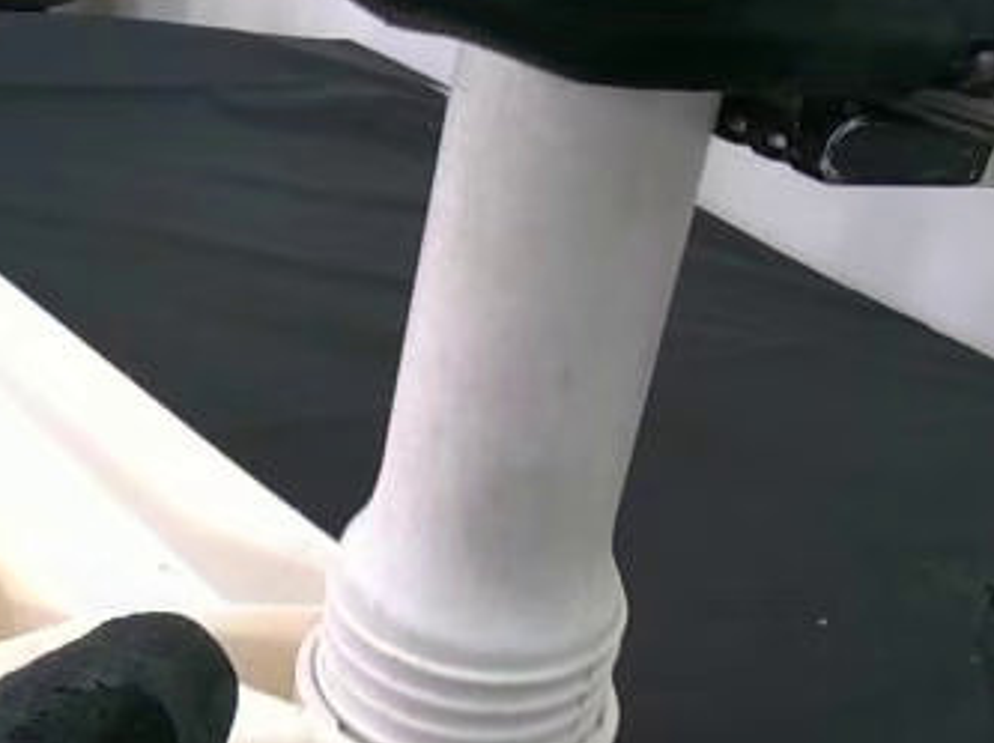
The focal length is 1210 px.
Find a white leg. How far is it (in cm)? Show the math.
Location: (473, 625)
Edges: (397, 396), (631, 444)
Apparent size = √((631 - 397)² + (444 - 396)²) = 239 px
True size ≈ 3.4 cm
Distance from the camera = focal length · true size / apparent size = 1210 · 3.4 / 239 = 17.2 cm
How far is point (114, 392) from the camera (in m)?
0.281
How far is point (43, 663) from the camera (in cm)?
8.4
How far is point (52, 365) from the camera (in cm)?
30.3
